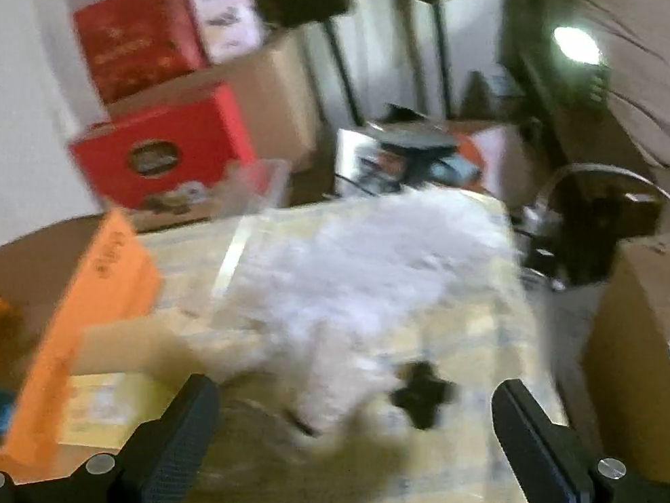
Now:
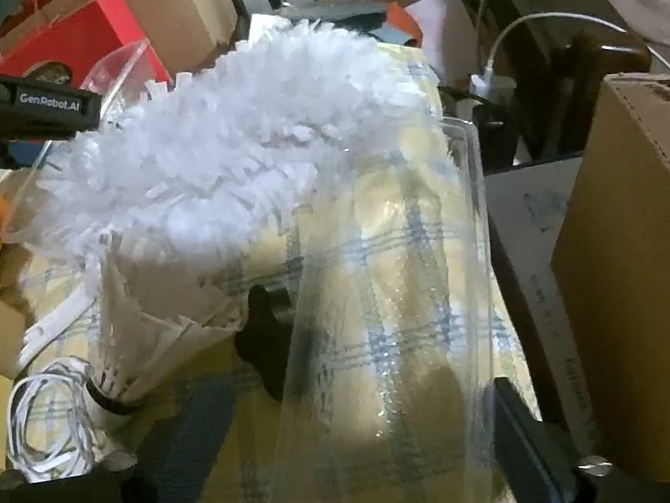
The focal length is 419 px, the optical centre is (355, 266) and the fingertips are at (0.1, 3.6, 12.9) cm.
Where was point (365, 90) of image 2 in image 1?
[473, 236]
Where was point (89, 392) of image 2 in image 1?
[291, 421]
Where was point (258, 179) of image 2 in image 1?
[406, 288]
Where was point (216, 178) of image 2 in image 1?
[382, 284]
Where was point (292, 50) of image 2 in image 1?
[428, 204]
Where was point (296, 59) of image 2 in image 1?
[431, 211]
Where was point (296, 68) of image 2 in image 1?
[431, 217]
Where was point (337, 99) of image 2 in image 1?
[456, 241]
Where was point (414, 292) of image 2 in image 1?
[501, 371]
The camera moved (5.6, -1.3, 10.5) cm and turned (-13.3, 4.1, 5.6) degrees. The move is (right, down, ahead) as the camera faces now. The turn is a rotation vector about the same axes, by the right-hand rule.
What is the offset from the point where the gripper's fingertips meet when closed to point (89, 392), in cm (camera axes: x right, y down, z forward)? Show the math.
In image 1: (291, 421)
Lens distortion: too large to triangulate
Estimated depth: about 14.2 cm
Right of the camera: about -11.0 cm
Down from the camera: about 5.2 cm
From the fingertips = (right, down, depth) - fingertips = (-11.0, 5.2, 14.2) - (0.1, 3.6, 12.9) = (-11.1, 1.6, 1.3) cm
Between the fingers? no
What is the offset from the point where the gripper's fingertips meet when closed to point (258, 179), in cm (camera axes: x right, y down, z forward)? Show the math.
In image 1: (406, 288)
Lens distortion: small
With the camera's turn undone = (406, 288) rotated by (13.3, -4.1, -5.6) degrees = (373, 186)
Parallax in x = 373 - 258 = 115 px
Pixels from centre = 373 - 355 = 18 px
Depth = (focal length * move right - pixels from centre * move ahead) / parallax = (419 * 5.6 - 18 * 10.5) / 115 = (2346.4 - 189) / 115 = 2157.4 / 115 = 18.8 cm
Right of the camera: about -4.5 cm
Down from the camera: about -4.0 cm
From the fingertips = (right, down, depth) - fingertips = (-4.5, -4.0, 18.8) - (0.1, 3.6, 12.9) = (-4.6, -7.6, 5.9) cm
Between the fingers? no
